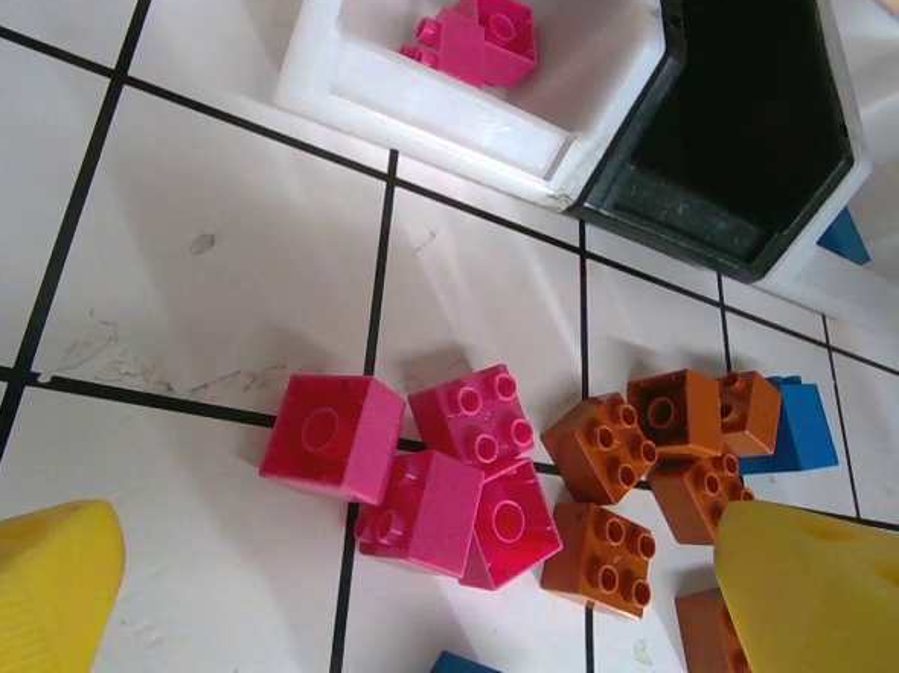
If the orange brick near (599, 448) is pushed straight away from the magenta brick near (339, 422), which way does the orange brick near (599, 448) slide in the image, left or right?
Right.

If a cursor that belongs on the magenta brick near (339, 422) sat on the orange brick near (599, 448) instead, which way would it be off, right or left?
Right.

